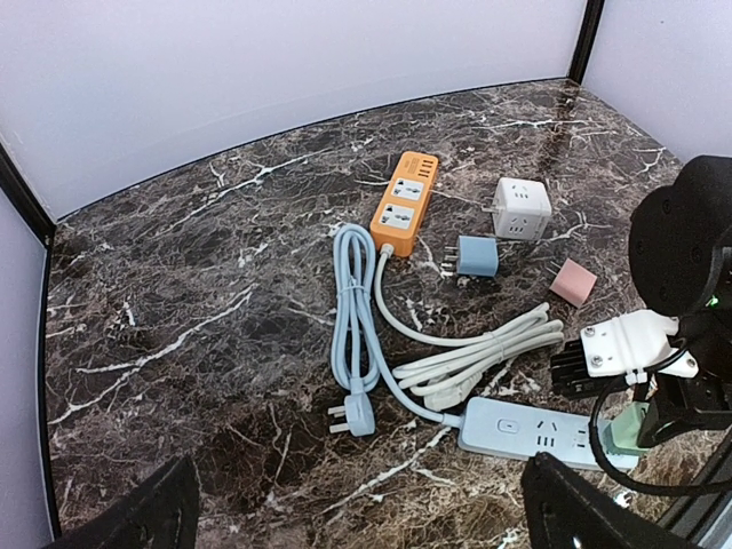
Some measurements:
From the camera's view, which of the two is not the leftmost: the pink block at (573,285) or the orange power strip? the pink block
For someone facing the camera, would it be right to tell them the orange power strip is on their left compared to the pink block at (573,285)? no
